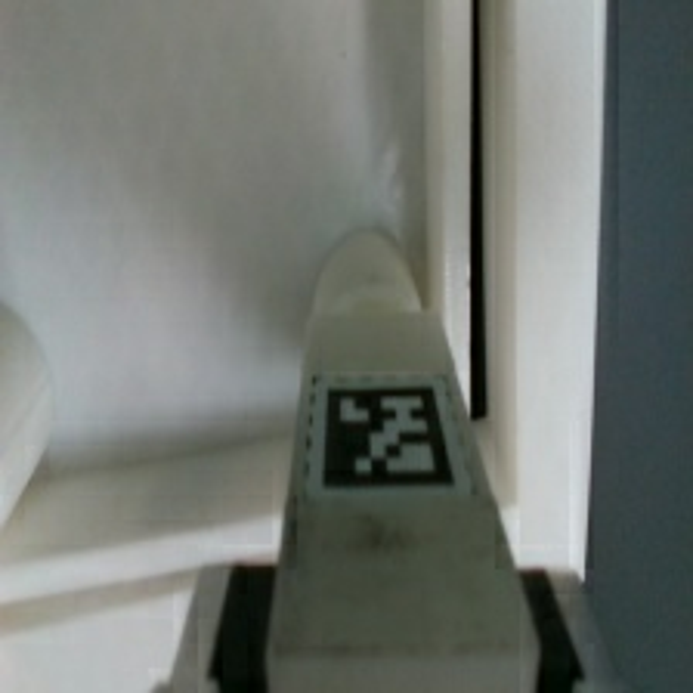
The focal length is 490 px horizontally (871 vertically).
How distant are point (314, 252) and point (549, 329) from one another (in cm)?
6.1

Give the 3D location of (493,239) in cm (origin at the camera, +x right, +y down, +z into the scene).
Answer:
(3.3, -1.3, 11.5)

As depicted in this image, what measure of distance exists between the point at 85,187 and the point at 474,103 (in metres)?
0.094

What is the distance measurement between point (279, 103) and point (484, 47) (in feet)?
0.168

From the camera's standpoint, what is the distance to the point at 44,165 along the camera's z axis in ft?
0.387

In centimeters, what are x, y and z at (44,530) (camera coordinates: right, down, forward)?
(-7.6, 2.7, 12.2)

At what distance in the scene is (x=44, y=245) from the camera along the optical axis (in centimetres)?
12.2

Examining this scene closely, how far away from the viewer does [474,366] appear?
0.124 meters

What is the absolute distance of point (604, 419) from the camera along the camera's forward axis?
0.164 meters

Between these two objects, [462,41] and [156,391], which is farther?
[156,391]

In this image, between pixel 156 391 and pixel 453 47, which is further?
pixel 156 391

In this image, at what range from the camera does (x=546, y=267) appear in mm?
121

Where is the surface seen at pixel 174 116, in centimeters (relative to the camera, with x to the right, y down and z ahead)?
(-4.5, -3.2, 12.5)

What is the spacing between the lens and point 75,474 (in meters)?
0.131

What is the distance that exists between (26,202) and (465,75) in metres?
0.106

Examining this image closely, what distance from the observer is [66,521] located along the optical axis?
0.403ft

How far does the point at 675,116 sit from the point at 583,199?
50 millimetres

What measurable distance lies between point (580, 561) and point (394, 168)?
8.3cm

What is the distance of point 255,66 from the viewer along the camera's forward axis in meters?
0.131

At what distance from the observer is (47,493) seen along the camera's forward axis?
128mm
